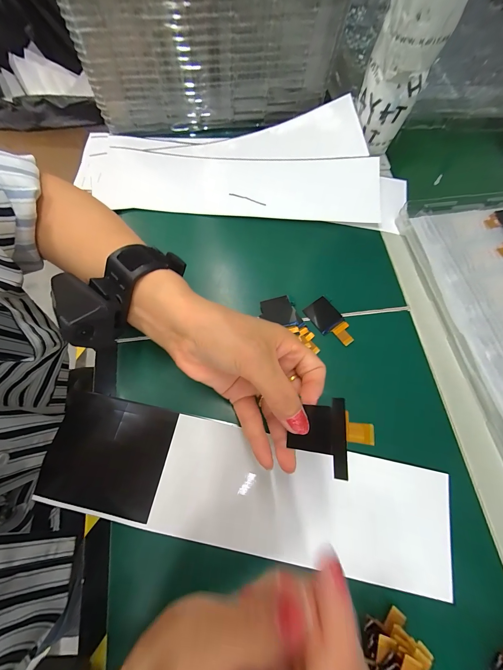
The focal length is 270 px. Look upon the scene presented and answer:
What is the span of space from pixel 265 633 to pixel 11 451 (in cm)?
25.2

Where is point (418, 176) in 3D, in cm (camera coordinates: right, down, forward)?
(28.7, -27.3, 45.7)

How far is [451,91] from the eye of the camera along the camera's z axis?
0.340 m

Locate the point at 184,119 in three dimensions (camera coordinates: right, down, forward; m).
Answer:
(-0.082, -0.261, 0.322)

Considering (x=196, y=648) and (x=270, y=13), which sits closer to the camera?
(x=196, y=648)

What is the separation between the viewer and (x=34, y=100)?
0.527 m

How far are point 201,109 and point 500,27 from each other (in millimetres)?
488

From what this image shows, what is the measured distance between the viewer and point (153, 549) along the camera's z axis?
0.191 metres

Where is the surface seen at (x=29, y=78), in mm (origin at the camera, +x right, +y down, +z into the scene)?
(-642, -741, 769)

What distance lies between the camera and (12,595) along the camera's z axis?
8.22 inches

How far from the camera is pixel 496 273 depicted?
0.855ft

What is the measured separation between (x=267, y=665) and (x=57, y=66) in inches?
50.78

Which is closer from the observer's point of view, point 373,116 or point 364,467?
point 364,467

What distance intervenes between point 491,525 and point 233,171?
0.425 meters

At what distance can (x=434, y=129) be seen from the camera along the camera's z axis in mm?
374

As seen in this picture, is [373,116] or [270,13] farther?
[373,116]

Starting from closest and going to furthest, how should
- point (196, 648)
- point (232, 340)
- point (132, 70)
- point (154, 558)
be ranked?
1. point (196, 648)
2. point (232, 340)
3. point (154, 558)
4. point (132, 70)

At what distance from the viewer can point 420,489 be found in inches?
8.40

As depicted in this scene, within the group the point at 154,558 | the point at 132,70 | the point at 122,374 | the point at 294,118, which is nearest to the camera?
the point at 154,558

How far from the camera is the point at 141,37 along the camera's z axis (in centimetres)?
26.0

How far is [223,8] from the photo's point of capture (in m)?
0.246

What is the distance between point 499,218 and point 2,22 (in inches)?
49.85

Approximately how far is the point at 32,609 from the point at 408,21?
0.580 metres
